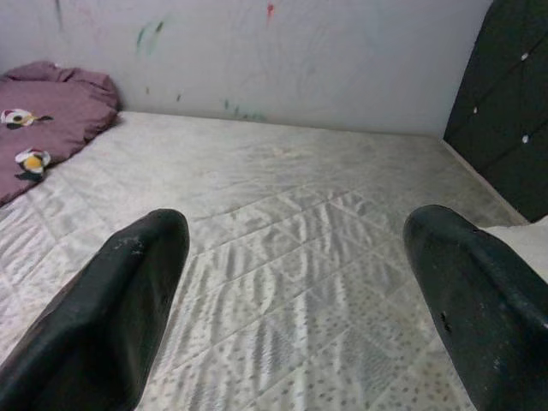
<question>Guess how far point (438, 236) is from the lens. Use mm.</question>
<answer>86</answer>
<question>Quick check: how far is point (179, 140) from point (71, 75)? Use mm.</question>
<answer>508</answer>
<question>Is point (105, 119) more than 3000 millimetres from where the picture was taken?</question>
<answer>No.</answer>
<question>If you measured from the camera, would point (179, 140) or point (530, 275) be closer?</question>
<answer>point (530, 275)</answer>
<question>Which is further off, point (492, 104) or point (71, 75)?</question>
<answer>point (71, 75)</answer>
